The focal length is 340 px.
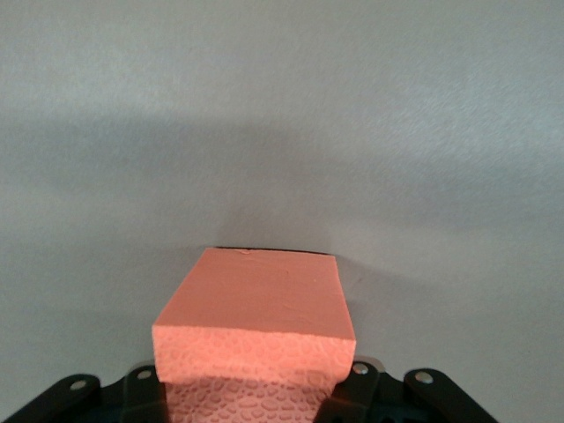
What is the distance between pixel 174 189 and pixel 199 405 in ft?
0.299

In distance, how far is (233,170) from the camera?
0.153m

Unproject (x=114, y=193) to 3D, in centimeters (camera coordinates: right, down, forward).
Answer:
(-7.9, -0.9, 15.8)

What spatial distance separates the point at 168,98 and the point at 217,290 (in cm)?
8.7

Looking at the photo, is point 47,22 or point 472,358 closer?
point 47,22

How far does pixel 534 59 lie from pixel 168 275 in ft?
0.606

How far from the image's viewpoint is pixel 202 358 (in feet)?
0.324

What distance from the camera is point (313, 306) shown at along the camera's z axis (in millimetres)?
112

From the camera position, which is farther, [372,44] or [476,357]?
[476,357]

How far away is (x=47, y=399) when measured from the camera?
0.323 ft

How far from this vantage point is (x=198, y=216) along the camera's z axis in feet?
0.520

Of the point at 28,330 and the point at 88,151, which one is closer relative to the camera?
the point at 88,151

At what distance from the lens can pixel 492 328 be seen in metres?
0.163

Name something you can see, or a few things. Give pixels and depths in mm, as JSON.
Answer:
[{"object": "orange block", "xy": [256, 331], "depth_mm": 96}]

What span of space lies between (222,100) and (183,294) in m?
0.083

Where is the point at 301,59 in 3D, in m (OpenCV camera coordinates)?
(0.007, -0.064, 0.141)

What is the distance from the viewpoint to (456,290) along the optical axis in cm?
16.0

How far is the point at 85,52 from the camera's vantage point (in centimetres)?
14.5
